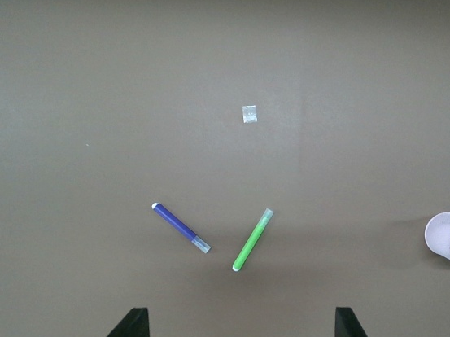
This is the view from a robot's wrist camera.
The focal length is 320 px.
(1) How far off is the green pen seen at 253,240 from the hand's fingertips in centimetres?
Solution: The distance from the fingertips to the green pen seen at 253,240 is 42 centimetres.
(2) Figure out the distance from the fingertips to the purple pen seen at 181,226. Use centimetres.
Solution: The purple pen seen at 181,226 lies roughly 44 centimetres from the fingertips.
